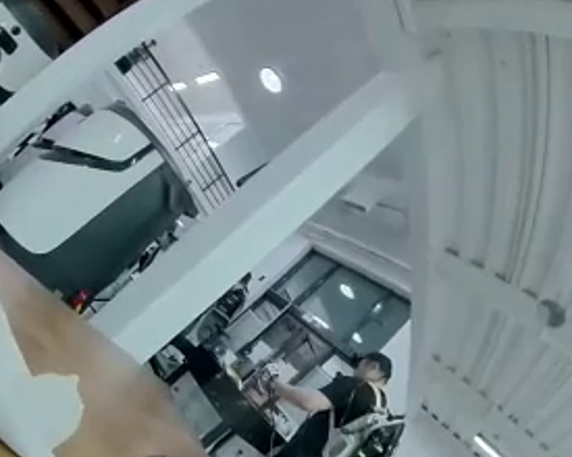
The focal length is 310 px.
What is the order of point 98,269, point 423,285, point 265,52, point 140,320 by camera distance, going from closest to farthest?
point 140,320
point 98,269
point 423,285
point 265,52

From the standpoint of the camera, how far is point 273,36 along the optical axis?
558.3 centimetres

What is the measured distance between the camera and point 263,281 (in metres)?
7.566

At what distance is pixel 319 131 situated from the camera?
157.6 centimetres

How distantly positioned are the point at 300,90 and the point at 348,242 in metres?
3.417

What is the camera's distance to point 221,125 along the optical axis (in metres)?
7.138

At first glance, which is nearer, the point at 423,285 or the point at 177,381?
the point at 177,381

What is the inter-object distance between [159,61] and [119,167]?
5754mm

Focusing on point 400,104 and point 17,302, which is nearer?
point 17,302

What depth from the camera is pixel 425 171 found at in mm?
2177

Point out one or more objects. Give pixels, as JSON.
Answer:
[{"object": "person", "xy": [335, 406]}]

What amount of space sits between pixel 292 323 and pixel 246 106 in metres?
4.909

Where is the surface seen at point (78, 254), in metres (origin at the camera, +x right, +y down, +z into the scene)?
(-0.897, 0.079, 1.178)

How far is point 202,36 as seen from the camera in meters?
6.313

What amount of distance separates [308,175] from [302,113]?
5486 mm

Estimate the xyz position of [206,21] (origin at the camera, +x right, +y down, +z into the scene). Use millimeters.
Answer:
(-1260, -4215, 5989)

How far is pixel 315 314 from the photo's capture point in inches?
273.78

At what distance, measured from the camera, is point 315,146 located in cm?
148.3
